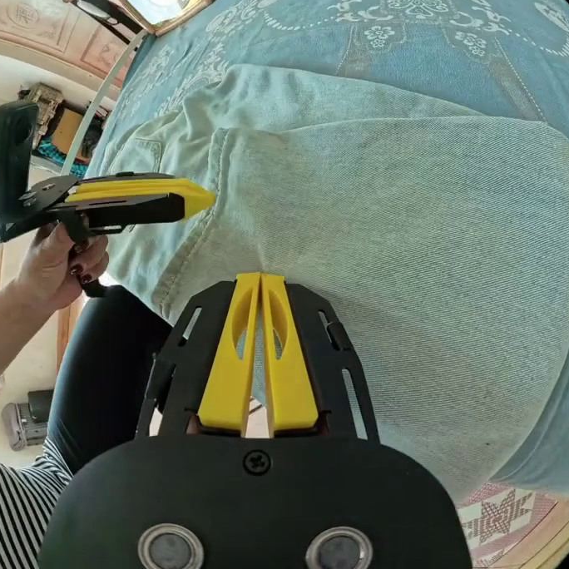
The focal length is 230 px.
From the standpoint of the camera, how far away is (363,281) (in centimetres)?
12.9

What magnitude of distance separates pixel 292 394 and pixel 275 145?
18.7 centimetres

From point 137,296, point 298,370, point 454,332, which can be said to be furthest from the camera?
point 137,296

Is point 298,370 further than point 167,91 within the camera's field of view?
No

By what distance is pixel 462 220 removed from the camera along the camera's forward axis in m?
0.107

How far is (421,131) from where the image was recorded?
0.393ft

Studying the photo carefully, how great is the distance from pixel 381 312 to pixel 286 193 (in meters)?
0.106

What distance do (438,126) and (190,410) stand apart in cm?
19.8

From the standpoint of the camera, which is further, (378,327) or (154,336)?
(154,336)

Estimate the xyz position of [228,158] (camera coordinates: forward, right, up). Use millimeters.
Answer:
(202, -52, 122)

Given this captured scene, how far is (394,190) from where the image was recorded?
0.415ft

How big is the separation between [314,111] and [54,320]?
3.174 meters

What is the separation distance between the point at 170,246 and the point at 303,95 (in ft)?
0.654

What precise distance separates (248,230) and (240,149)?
88 millimetres

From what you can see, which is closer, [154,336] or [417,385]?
[417,385]

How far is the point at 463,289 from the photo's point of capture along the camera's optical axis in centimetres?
10.2

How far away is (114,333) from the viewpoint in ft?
0.863

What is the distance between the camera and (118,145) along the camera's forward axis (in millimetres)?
309

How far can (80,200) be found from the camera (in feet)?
0.392

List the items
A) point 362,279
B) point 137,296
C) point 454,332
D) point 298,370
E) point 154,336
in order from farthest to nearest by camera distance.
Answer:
point 154,336 → point 137,296 → point 362,279 → point 454,332 → point 298,370

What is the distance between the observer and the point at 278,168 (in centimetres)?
17.3

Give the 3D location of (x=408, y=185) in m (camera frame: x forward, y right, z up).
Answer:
(0.122, 0.075, 0.058)

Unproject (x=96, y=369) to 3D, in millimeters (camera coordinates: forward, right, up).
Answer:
(234, -249, -116)
